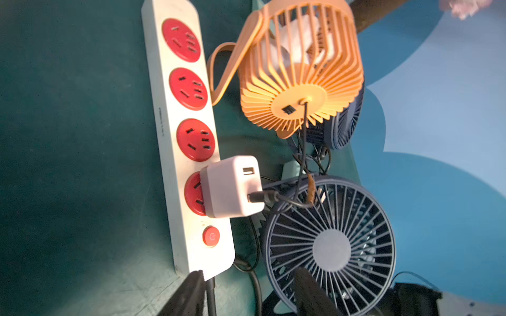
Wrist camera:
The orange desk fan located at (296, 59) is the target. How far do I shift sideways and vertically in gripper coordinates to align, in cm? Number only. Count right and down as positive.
(+3.8, -9.4)

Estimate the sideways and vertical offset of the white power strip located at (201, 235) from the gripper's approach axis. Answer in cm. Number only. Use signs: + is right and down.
(-3.9, +2.1)

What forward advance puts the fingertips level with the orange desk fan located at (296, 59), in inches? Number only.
4.2

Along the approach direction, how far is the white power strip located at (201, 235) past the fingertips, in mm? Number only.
37

